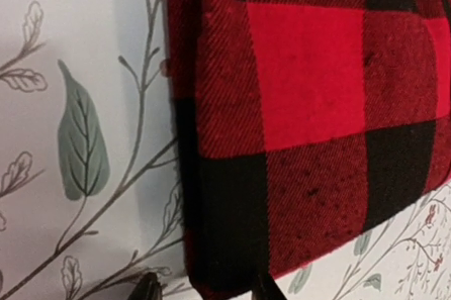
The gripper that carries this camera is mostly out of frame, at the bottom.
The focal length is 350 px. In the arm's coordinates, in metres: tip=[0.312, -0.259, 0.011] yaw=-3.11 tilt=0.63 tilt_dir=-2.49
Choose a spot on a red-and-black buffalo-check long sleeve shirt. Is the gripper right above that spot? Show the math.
Red-and-black buffalo-check long sleeve shirt: pixel (329, 15)
Where the gripper would land: (207, 286)
Offset right in the image ≈ 0.033 m
Offset up in the image ≈ 0.079 m
Image right, in the arm's axes = (cos(yaw), sin(yaw)) = (cos(-3.11), sin(-3.11)) = (-1.000, -0.032)
Image up, in the arm's axes = (-sin(yaw), cos(yaw)) = (0.032, -1.000)
Move = offset right × image right + offset up × image up = 0.033 × (-1.000, -0.032) + 0.079 × (0.032, -1.000) = (-0.030, -0.080) m
Goal = tip + move = (0.312, -0.259) + (-0.030, -0.080) = (0.282, -0.339) m
Distance to move = √((-0.030)² + (-0.080)²) = 0.085 m
Lined up (within 0.02 m)? 0.085 ≥ 0.02, so no
